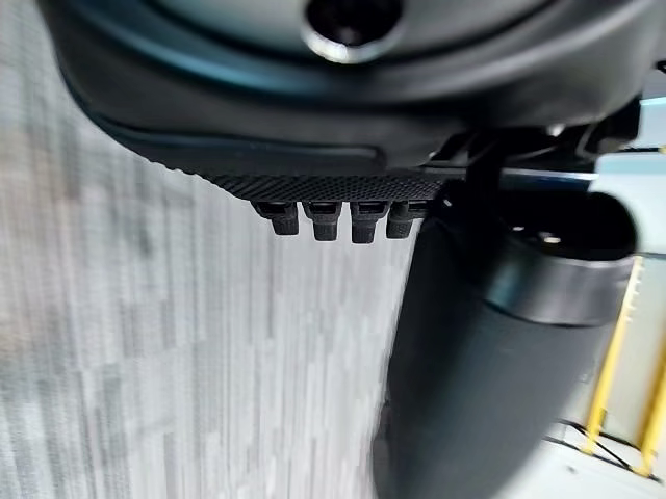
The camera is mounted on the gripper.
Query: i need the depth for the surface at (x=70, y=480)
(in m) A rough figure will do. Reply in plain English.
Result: The surface at (x=70, y=480) has a depth from the camera of 0.56 m.
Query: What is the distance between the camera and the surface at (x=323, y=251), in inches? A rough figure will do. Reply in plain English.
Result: Seen from the camera, the surface at (x=323, y=251) lies at a depth of 40 in.
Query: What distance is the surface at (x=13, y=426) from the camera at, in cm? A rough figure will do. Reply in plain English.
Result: In this image, the depth of the surface at (x=13, y=426) is roughly 48 cm.
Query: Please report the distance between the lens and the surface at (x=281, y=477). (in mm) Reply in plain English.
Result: From where the picture was taken, the surface at (x=281, y=477) is about 1066 mm away.
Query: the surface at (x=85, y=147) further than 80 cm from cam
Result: No.
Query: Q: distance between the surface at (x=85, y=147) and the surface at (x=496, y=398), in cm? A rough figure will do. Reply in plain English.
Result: distance from the surface at (x=85, y=147) to the surface at (x=496, y=398) is roughly 65 cm
